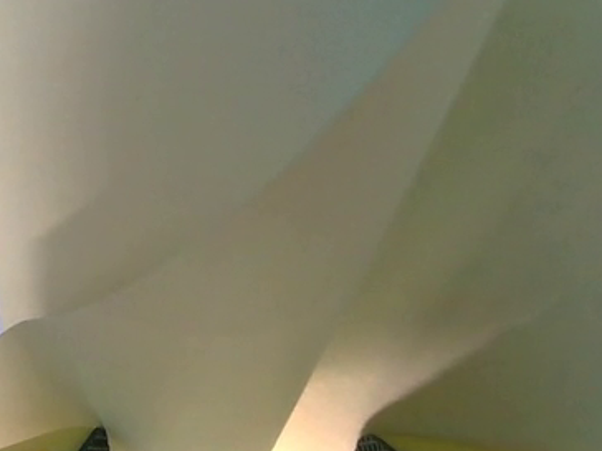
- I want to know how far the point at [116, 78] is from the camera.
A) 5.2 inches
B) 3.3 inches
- B
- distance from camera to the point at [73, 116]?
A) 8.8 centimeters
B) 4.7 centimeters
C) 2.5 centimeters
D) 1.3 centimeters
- A
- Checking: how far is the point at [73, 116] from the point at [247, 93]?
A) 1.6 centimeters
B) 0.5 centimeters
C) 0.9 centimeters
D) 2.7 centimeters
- D
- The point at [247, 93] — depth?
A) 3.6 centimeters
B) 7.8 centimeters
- B
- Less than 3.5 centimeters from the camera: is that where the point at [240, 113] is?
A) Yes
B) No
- B
